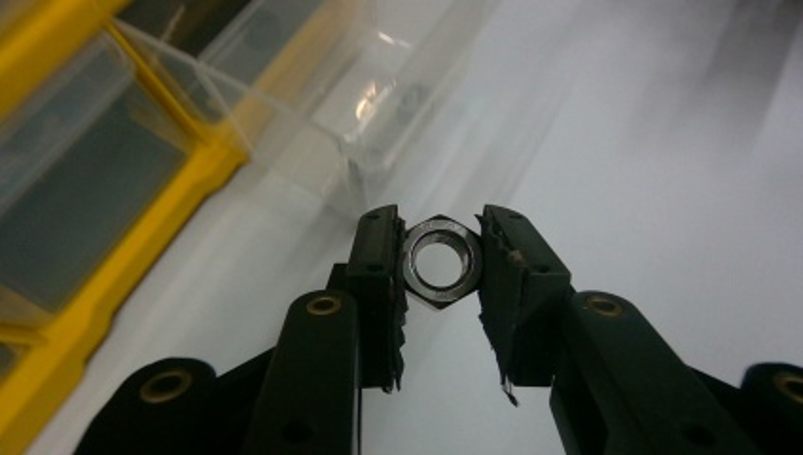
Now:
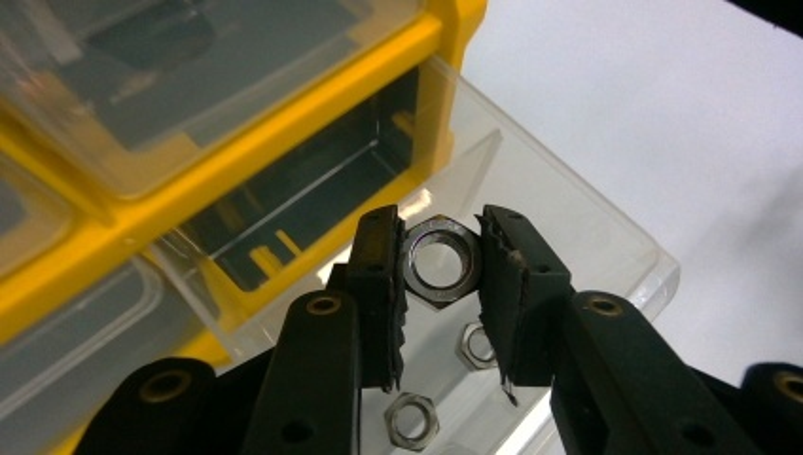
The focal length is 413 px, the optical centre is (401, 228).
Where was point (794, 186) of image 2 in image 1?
out of view
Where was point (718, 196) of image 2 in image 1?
out of view
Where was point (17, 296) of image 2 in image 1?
[23, 44]
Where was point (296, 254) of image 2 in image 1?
[246, 90]
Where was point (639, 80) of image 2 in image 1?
out of view
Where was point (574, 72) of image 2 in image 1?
out of view
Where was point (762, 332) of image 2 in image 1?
[640, 56]
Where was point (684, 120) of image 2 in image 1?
out of view
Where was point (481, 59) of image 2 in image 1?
out of view
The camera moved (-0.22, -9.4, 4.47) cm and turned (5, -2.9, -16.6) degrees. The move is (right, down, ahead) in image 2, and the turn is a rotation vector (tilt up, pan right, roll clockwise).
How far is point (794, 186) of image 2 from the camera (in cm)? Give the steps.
Same point in image 1: out of view, so can't triangulate
Depth by eye ≈ 26.0 cm
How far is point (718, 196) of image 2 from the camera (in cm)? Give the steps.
Same point in image 1: out of view, so can't triangulate
Depth by eye ≈ 25.6 cm
